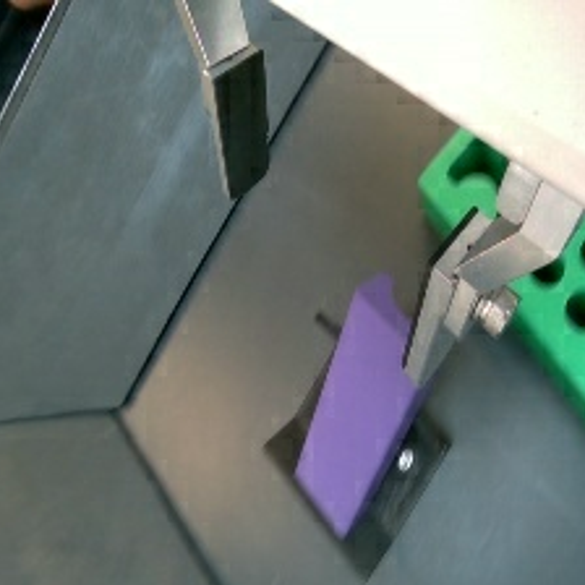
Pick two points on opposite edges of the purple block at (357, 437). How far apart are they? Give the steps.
Actual size ≈ 15.3 cm
Edge pixels: (329, 524), (400, 311)
Size in the image = √((400 - 329)² + (524 - 311)²) = 225 px
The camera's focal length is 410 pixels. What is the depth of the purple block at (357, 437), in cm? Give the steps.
Depth = focal length × actual size / size in the image = 410 × 15.3 / 225 = 27.9 cm
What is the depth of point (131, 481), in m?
0.435
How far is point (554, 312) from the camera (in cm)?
27.8
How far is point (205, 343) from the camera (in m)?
0.442
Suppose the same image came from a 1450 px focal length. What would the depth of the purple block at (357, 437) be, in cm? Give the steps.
Depth = focal length × actual size / size in the image = 1450 × 15.3 / 225 = 98.6 cm
